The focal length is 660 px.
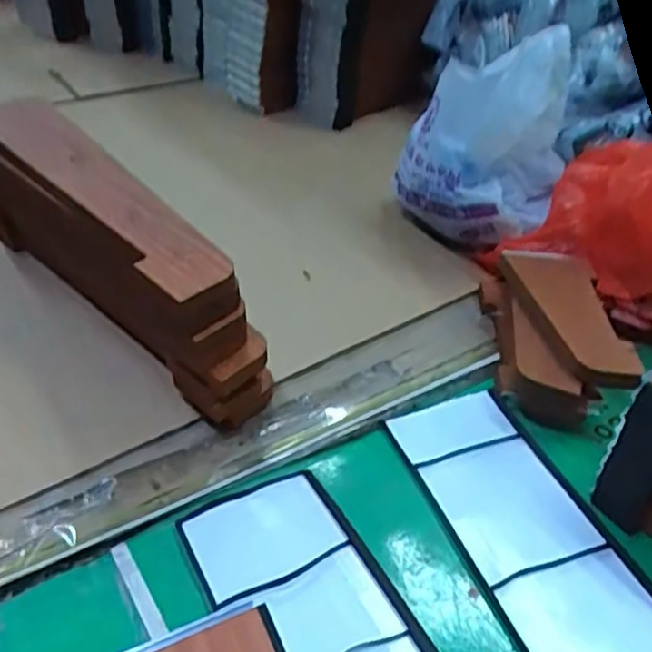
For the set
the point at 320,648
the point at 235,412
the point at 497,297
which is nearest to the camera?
the point at 320,648

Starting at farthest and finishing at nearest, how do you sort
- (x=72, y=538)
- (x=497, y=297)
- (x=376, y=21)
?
(x=376, y=21), (x=497, y=297), (x=72, y=538)

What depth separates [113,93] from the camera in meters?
1.096

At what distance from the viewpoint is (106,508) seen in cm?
43.3

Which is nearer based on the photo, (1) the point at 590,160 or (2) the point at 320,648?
(2) the point at 320,648

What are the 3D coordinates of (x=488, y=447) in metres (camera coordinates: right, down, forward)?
(0.119, 0.089, 0.483)

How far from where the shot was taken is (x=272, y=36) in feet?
3.003

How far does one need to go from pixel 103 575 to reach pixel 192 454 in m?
0.103

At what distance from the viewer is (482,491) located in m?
0.452

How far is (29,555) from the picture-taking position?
0.397 m

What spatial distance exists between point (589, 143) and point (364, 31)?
0.325m

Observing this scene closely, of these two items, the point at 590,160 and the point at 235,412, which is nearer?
the point at 235,412

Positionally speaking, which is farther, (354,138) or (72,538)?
(354,138)

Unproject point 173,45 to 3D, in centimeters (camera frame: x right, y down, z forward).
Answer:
(-26.1, -48.0, 113.1)

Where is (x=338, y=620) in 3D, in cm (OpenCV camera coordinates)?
(0.7, 16.5, 36.8)

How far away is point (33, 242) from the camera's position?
61.3cm

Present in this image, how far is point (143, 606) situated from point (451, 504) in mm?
204

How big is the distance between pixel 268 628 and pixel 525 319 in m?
0.333

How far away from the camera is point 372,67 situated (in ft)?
3.023

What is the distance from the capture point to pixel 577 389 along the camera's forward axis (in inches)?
18.99

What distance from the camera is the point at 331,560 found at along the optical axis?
1.317ft

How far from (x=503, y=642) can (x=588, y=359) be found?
0.222m

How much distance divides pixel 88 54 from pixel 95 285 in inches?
22.13
